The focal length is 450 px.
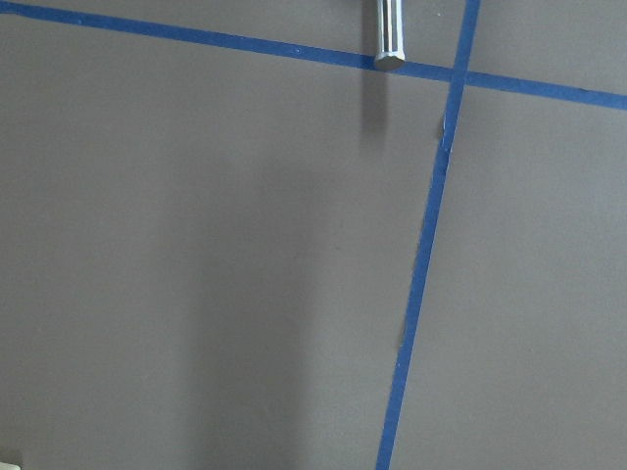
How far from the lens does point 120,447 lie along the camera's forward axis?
35.1 cm

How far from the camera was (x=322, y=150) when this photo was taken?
1.093ft

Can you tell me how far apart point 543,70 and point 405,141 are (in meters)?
0.109

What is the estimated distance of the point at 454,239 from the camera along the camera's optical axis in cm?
32.8

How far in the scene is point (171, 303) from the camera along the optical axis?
0.345m

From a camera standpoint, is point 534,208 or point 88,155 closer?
point 534,208

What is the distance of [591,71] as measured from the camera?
31.8cm

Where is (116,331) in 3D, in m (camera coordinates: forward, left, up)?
(0.349, 0.153, -0.075)

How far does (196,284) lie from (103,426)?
0.440ft

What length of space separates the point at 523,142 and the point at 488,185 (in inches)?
1.54

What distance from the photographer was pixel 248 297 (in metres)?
0.341

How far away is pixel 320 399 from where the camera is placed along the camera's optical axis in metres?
0.339

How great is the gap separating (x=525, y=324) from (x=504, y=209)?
0.085 m

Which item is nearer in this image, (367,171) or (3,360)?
(367,171)

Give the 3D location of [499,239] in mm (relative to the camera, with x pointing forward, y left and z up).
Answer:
(326, -133, -4)

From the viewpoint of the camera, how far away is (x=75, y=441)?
35.3 cm

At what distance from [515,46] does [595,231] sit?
0.143 meters

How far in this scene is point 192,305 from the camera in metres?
0.344

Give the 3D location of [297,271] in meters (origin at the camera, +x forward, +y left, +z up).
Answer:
(0.337, 0.013, -0.028)

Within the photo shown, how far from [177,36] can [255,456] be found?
0.322 metres
